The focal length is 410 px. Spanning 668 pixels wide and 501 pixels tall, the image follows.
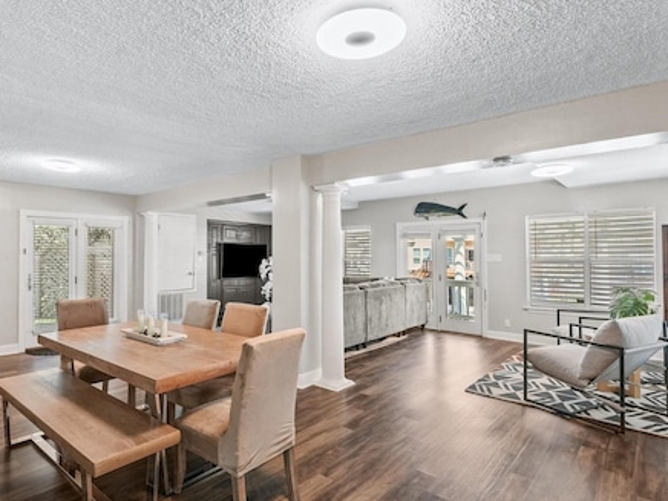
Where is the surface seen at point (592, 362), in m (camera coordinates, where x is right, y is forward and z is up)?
(1.99, 3.56, -0.88)

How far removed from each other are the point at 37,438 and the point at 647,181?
24.2ft

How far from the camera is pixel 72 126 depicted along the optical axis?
2.89 metres

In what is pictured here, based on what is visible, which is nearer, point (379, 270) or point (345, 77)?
point (345, 77)

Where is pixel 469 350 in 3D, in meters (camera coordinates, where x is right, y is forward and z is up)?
(1.84, 6.07, -1.39)

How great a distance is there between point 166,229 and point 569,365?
6184 millimetres

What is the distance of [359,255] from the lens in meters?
8.58

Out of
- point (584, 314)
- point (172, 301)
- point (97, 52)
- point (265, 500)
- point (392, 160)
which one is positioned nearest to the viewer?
point (97, 52)

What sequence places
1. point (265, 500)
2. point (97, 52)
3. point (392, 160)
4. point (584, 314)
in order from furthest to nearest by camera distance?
point (584, 314) > point (392, 160) > point (265, 500) > point (97, 52)

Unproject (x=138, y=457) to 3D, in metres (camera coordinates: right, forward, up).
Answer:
(-0.91, 1.79, -0.96)

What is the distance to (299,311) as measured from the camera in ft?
13.3

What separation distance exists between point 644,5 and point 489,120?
1.40m

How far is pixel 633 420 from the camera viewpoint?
3702 millimetres

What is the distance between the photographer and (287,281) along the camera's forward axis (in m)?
4.14

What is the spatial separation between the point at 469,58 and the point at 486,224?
5.21m

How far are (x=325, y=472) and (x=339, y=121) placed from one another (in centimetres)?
245

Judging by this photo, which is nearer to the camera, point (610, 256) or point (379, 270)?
point (610, 256)

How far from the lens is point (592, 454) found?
307 cm

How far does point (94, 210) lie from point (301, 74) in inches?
199

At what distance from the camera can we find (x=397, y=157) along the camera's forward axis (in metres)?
3.73

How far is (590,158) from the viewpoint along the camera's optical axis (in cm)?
451

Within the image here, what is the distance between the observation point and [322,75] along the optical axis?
2.34m

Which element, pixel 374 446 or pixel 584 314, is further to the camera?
pixel 584 314
